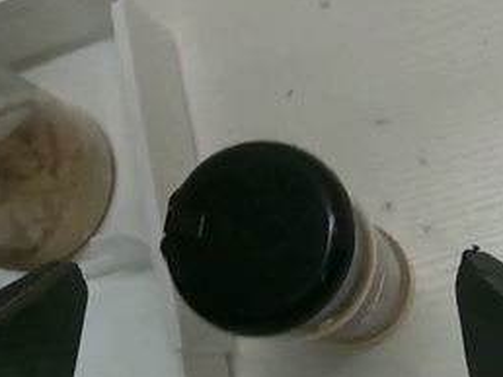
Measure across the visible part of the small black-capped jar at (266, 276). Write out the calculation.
Actual size ≈ 3.7 cm
Opposite edges: (217, 326), (348, 195)
Apparent size = √((348 − 217)² + (326 − 195)²) = 185 px
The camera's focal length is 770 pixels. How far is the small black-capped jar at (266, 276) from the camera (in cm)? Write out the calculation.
Depth = focal length × actual size ÷ apparent size = 770 × 3.7 ÷ 185 = 15.4 cm
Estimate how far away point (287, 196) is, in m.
0.156
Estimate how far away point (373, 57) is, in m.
0.271
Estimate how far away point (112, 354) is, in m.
0.266
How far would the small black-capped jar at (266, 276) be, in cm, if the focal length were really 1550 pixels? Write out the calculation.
Depth = focal length × actual size ÷ apparent size = 1550 × 3.7 ÷ 185 = 31.0 cm
